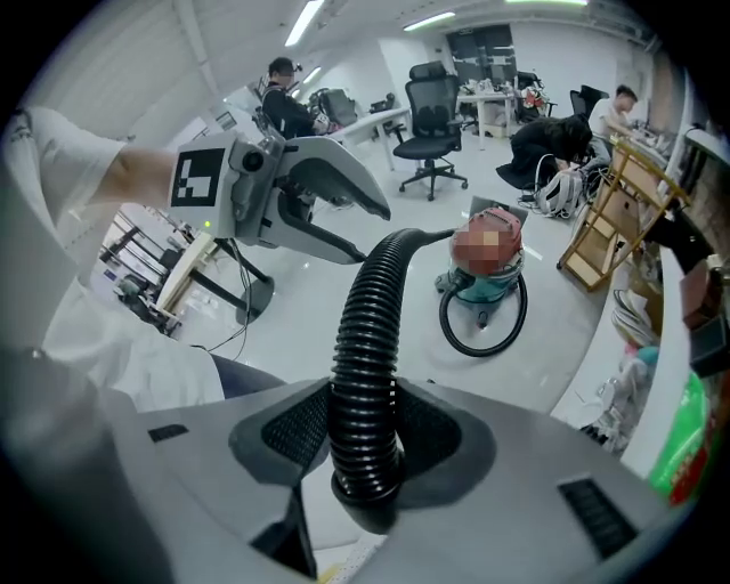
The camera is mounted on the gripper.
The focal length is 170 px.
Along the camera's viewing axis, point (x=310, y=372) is 983 mm out.
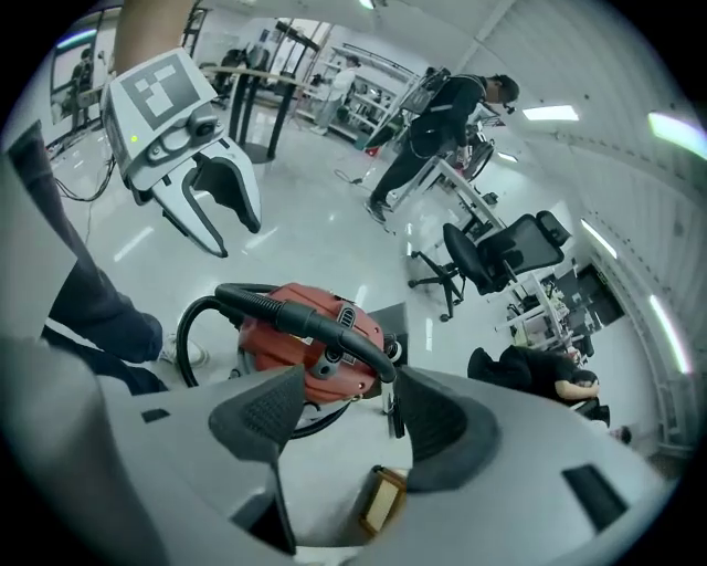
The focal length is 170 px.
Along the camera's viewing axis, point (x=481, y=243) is 1204 mm out.
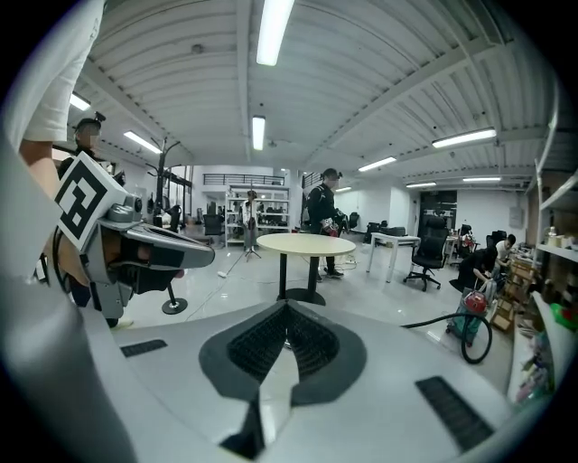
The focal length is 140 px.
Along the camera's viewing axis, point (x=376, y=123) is 1833 mm out.
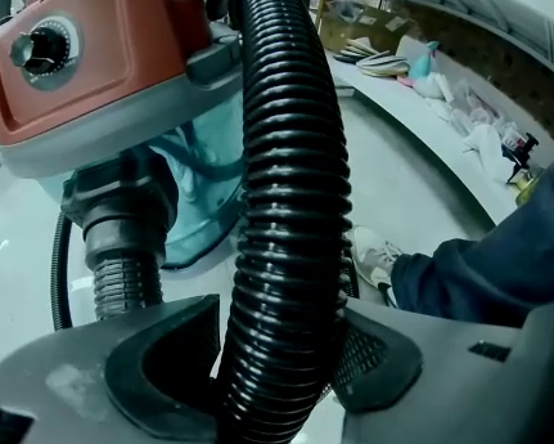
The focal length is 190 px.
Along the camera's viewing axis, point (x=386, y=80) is 549 mm out.
